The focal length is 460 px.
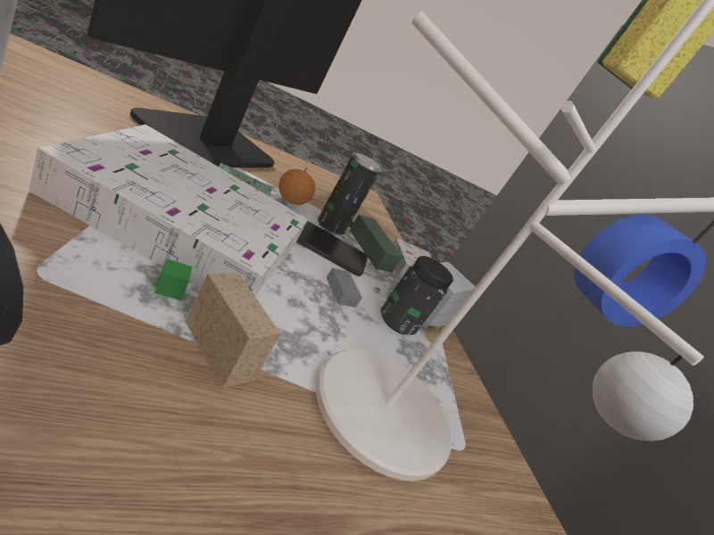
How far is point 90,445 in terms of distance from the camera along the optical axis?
0.313m

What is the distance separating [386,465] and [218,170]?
1.426 feet

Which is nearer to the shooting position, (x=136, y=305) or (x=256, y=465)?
(x=256, y=465)

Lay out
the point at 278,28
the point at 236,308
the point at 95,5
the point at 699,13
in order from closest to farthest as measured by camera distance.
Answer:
1. the point at 699,13
2. the point at 236,308
3. the point at 95,5
4. the point at 278,28

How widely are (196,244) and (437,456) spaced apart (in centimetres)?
32.4

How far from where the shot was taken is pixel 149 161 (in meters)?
0.554

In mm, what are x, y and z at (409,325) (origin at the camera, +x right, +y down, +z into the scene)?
(70, 78, 619)

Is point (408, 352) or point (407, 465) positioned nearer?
point (407, 465)

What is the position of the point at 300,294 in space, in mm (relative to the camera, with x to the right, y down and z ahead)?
(-72, 35, 587)

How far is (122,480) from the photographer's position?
12.04 inches

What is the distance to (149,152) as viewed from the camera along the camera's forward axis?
572mm

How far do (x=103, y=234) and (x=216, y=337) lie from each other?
0.190 meters

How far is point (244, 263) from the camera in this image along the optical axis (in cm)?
48.3

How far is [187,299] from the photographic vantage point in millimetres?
476

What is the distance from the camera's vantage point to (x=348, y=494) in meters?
0.385

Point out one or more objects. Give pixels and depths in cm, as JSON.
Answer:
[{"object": "phone", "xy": [333, 249], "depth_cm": 72.0}, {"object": "jar", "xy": [416, 295], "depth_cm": 59.9}, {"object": "monitor", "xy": [232, 51], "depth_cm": 73.4}]

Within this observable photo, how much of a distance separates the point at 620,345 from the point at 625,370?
59.8cm

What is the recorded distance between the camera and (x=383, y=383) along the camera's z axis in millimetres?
503
